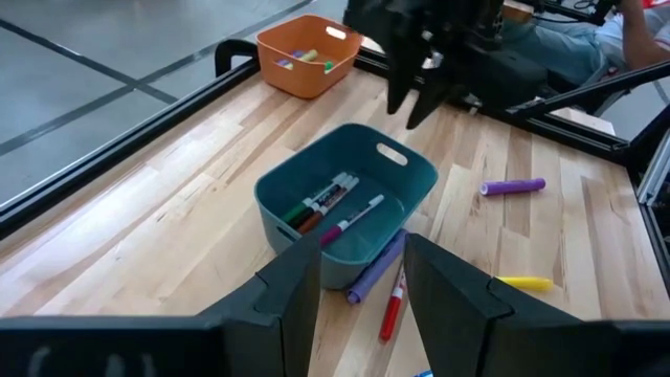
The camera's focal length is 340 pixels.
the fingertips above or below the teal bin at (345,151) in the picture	Below
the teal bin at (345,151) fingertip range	37 centimeters
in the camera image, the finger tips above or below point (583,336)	Above
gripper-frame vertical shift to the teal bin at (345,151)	Down by 5 centimeters
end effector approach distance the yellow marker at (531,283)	25 centimeters
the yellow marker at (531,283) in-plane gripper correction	Right by 23 centimeters; down by 19 centimeters
